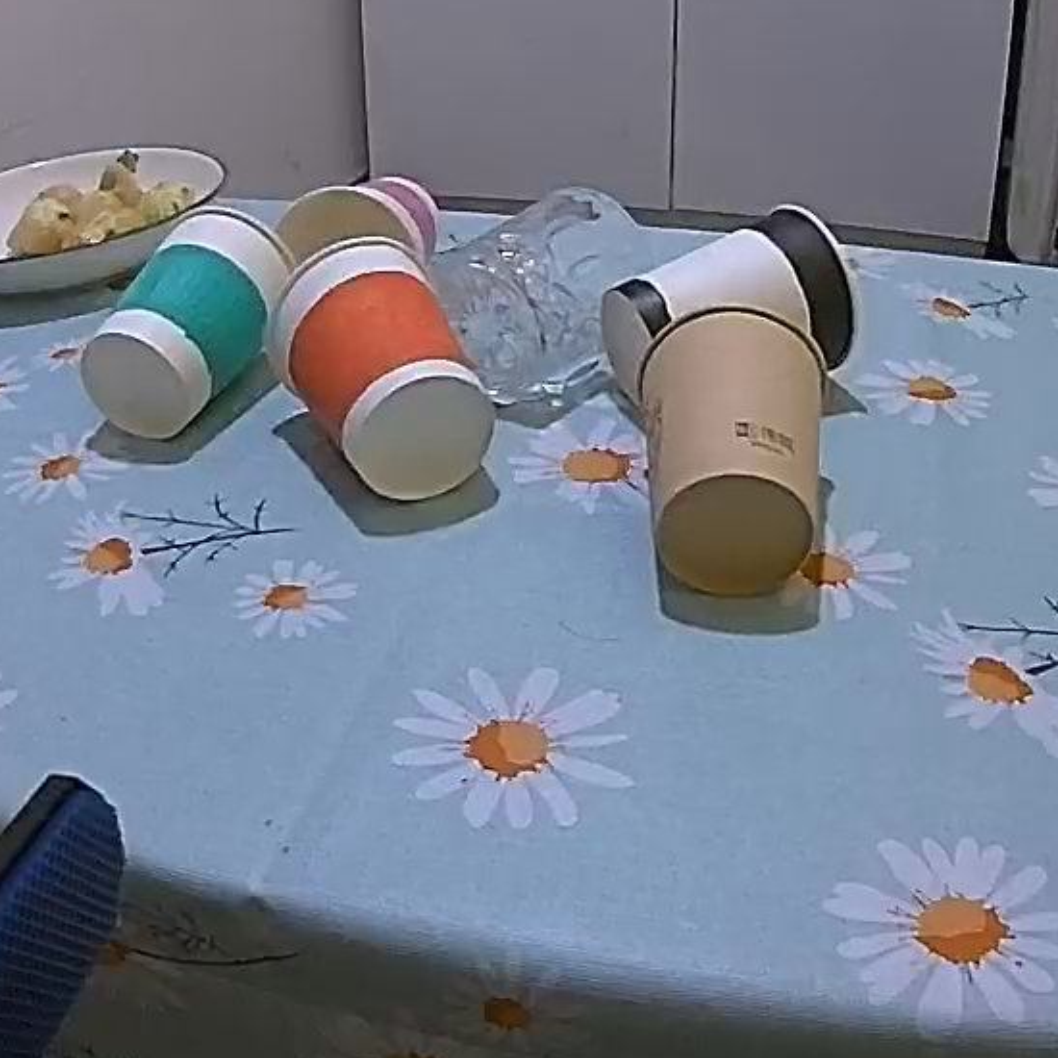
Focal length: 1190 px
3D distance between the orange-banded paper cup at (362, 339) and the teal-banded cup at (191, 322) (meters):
0.09
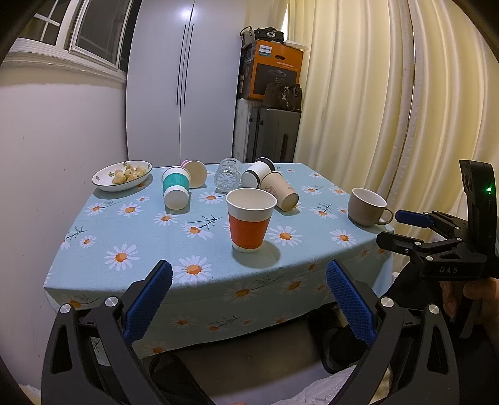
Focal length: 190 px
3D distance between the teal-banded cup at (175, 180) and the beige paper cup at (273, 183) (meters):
0.23
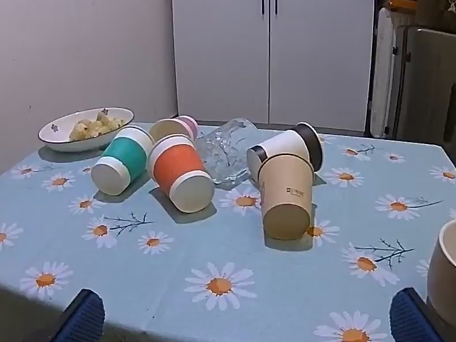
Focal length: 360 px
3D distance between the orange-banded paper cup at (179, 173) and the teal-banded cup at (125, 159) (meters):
0.10
